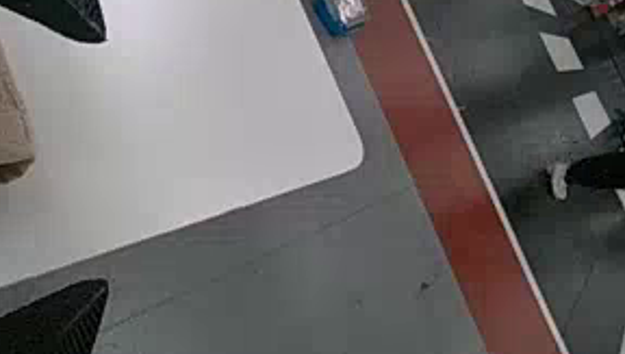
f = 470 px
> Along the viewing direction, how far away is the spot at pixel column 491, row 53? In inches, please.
164.5 inches
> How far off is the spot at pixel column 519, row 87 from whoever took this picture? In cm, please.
441.6 centimeters
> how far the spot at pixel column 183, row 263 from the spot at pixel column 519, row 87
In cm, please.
401.5 centimeters
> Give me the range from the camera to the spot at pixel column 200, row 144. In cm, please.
42.3 centimeters
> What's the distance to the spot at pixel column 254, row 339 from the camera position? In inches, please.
53.9 inches
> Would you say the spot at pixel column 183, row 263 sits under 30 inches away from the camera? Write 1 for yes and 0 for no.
0
